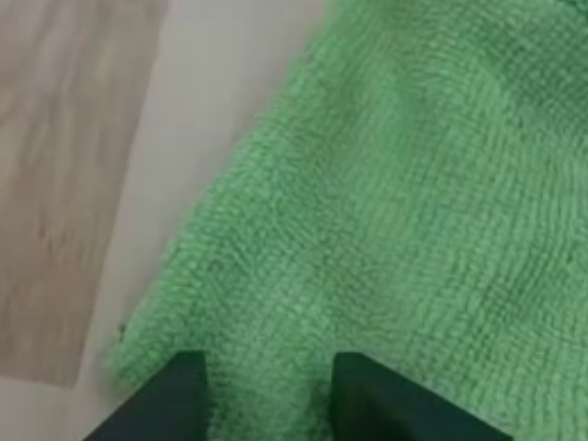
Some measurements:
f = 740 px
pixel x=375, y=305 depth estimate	0.12 m
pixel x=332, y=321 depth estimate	0.12 m
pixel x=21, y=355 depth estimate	0.11 m
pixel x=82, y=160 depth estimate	0.14 m
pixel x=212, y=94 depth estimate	0.16 m
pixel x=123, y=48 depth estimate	0.17 m
